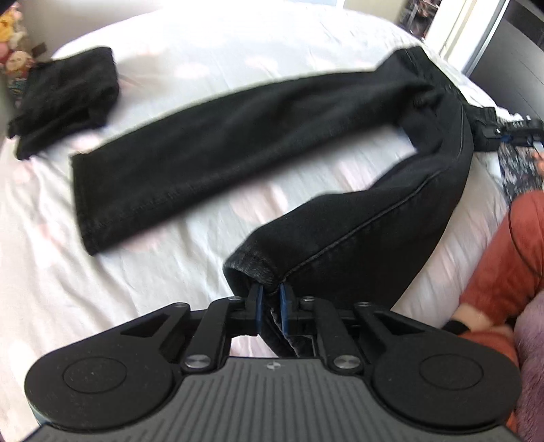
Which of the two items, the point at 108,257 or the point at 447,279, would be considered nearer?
the point at 108,257

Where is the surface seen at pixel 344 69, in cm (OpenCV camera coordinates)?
(17.7, -40.1, 53.4)

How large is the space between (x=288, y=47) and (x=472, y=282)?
66.9 cm

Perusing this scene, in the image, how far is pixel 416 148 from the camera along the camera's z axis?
16.43 inches

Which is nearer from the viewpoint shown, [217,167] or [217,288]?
[217,288]

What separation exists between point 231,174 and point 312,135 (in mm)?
147

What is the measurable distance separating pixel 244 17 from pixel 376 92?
61.3 centimetres

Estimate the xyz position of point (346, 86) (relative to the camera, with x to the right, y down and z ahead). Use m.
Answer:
(0.147, -0.288, 0.443)

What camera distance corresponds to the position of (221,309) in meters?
0.094

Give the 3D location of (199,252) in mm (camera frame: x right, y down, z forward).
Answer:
(-84, 27, 280)

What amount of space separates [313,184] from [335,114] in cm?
15.1

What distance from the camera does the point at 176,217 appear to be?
29.5 cm

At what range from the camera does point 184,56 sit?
0.473m

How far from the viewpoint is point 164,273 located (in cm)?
26.2

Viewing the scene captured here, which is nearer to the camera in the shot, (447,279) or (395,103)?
(447,279)

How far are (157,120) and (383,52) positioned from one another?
0.783 metres

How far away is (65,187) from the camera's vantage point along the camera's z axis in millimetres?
288

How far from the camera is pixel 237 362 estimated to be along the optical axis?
62 millimetres

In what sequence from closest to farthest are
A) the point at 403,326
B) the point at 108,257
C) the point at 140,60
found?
the point at 403,326 < the point at 108,257 < the point at 140,60

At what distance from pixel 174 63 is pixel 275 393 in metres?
0.618

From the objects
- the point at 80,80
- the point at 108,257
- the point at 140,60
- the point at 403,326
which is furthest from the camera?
the point at 140,60

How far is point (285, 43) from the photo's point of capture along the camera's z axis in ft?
1.841

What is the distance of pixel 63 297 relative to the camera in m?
0.224
